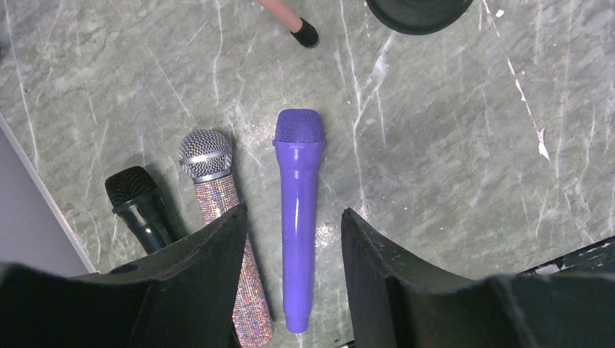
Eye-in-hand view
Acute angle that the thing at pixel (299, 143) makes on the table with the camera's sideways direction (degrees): 89
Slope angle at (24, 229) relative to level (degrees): 84
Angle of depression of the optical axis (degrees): 81
